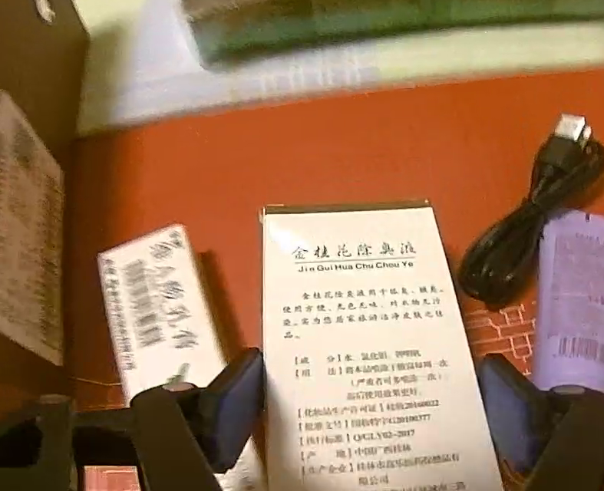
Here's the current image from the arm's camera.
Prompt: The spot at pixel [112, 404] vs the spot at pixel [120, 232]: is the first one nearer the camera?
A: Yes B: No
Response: A

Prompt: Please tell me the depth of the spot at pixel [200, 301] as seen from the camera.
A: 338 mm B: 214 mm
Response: B

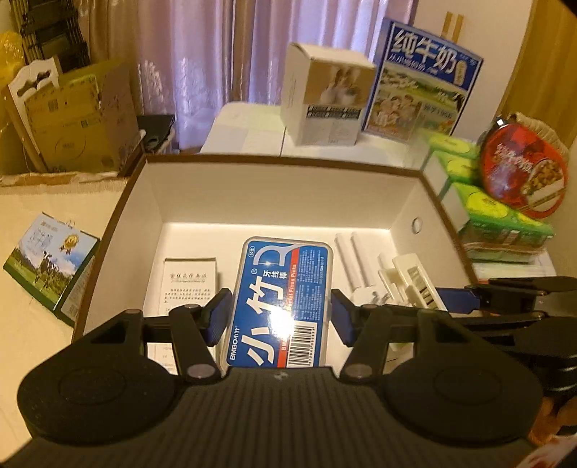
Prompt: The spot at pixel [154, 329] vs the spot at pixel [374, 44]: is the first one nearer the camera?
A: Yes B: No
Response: A

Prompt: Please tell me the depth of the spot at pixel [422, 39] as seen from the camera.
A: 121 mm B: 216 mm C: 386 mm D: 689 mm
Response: C

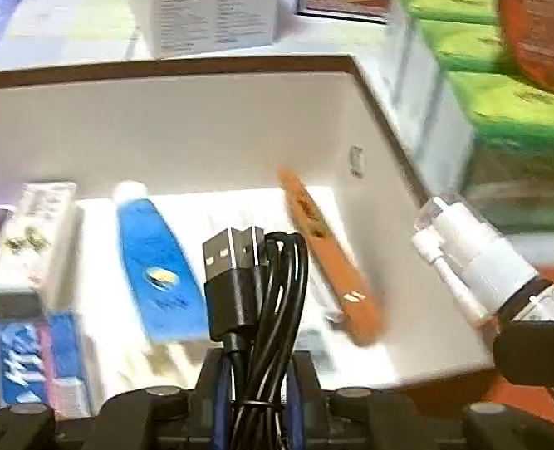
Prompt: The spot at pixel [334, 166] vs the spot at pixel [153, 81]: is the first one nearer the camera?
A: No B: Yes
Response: A

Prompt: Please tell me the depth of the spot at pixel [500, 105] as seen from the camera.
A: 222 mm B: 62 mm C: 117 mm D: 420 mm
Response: D

